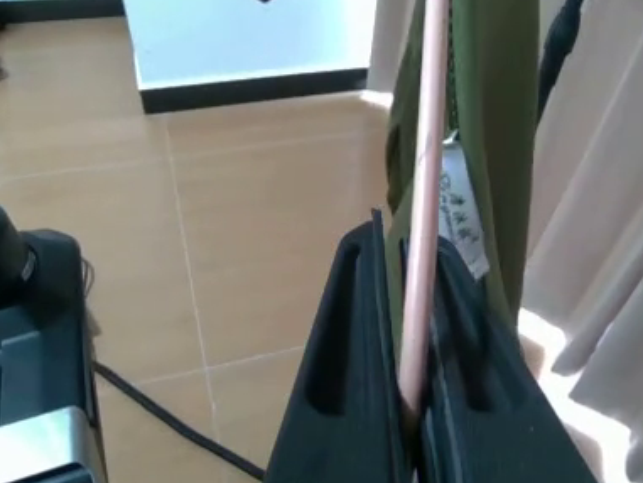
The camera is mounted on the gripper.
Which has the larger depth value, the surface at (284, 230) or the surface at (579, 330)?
surface at (284, 230)

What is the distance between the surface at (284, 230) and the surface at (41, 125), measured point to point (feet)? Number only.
3.3

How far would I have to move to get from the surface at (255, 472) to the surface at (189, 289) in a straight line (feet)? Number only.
1.6

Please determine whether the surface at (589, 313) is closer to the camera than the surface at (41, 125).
yes

